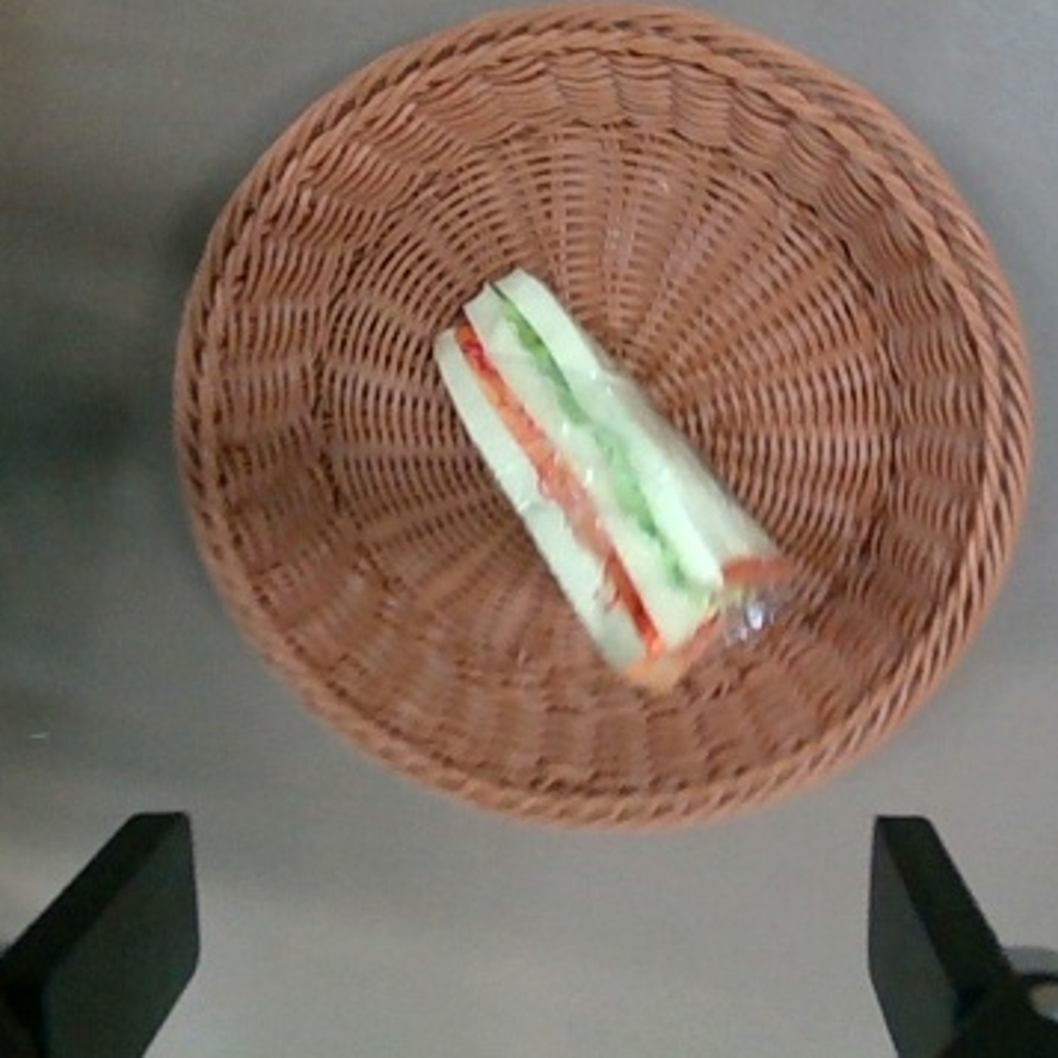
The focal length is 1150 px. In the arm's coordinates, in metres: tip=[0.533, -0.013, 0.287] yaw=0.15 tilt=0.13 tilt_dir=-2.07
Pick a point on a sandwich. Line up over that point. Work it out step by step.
Sandwich: pixel (606, 481)
Where the gripper would land: (635, 459)
Offset right in the image ≈ -0.009 m
Offset up in the image ≈ -0.007 m
Image right, in the arm's axes = (cos(yaw), sin(yaw)) = (cos(0.15), sin(0.15)) = (0.989, 0.149)
Image up, in the arm's axes = (-sin(yaw), cos(yaw)) = (-0.149, 0.989)
Move = offset right * image right + offset up * image up = -0.009 * (0.989, 0.149) + (-0.007) * (-0.149, 0.989) = (-0.008, -0.008) m
Goal = tip + move = (0.533, -0.013) + (-0.008, -0.008) = (0.525, -0.021) m
Length of the move = sqrt((-0.008)^2 + (-0.008)^2) = 0.011 m
Lined up before moving (within 0.02 m)? 0.011 < 0.02, so yes
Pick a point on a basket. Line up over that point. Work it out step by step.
Basket: pixel (297, 271)
Where the gripper would land: (635, 459)
Offset right in the image ≈ -0.122 m
Offset up in the image ≈ 0.052 m
Image right, in the arm's axes = (cos(yaw), sin(yaw)) = (cos(0.15), sin(0.15)) = (0.989, 0.149)
Image up, in the arm's axes = (-sin(yaw), cos(yaw)) = (-0.149, 0.989)
Move = offset right * image right + offset up * image up = -0.122 * (0.989, 0.149) + 0.052 * (-0.149, 0.989) = (-0.128, 0.033) m
Goal = tip + move = (0.533, -0.013) + (-0.128, 0.033) = (0.405, 0.020) m
Length of the move = sqrt((-0.128)^2 + 0.033^2) = 0.132 m
Lined up before moving (within 0.02 m)? 0.132 >= 0.02, so no
